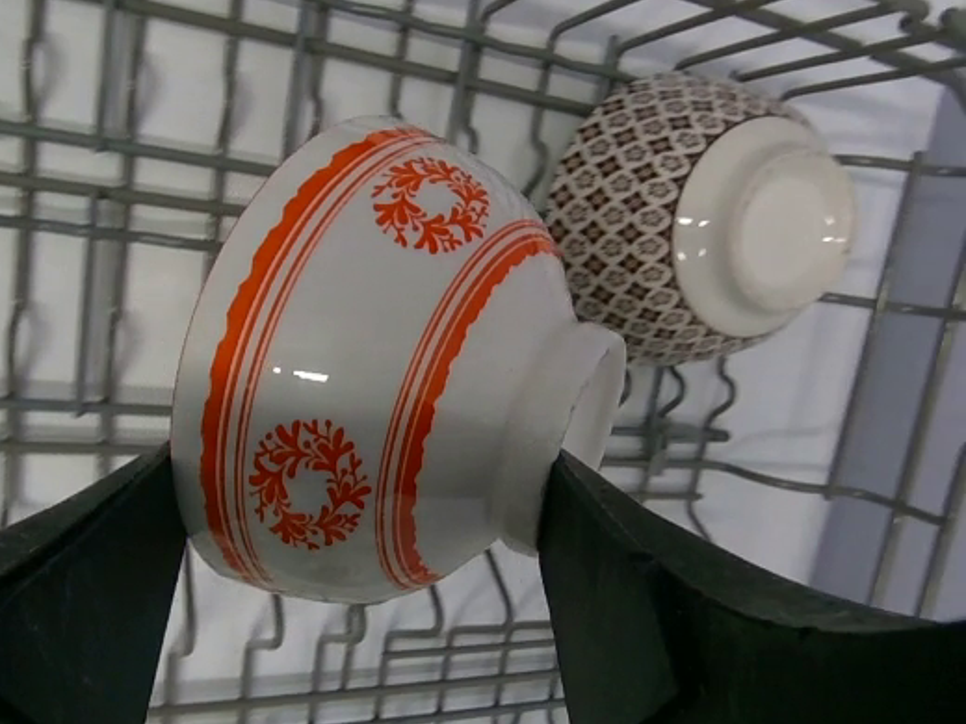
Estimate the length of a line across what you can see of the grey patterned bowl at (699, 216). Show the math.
Physical size ≈ 10.3 cm
Edges: (604, 101), (776, 329)
Size in pixels = √((776 - 604)² + (329 - 101)²) = 286 px
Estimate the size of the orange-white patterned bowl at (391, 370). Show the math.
Physical size ≈ 9.2 cm
Edges: (322, 598), (476, 161)
Size in pixels = √((476 - 322)² + (598 - 161)²) = 463 px
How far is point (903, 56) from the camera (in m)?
0.251
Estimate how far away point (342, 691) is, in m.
0.299
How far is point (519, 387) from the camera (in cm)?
13.4
